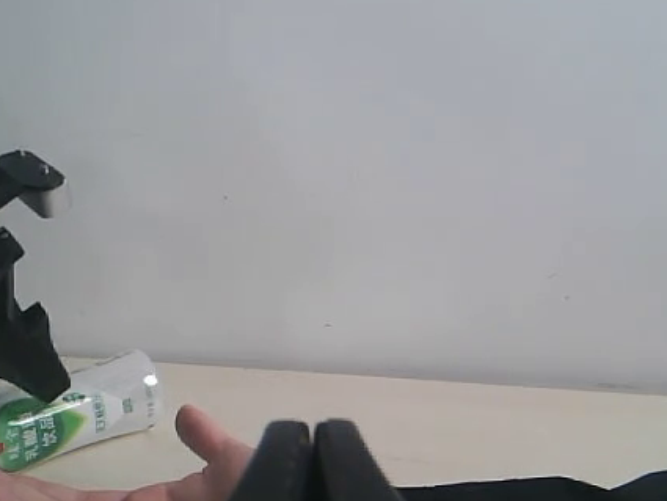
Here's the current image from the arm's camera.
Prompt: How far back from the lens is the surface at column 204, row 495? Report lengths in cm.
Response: Approximately 37.6 cm.

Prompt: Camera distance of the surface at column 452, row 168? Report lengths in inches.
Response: Approximately 25.8 in.

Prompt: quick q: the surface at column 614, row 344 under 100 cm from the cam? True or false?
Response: True.

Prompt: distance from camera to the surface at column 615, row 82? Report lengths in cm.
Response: Approximately 61.6 cm.

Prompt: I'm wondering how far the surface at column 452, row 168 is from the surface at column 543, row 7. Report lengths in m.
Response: Approximately 0.141 m.

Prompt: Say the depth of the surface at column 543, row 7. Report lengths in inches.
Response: Approximately 23.8 in.

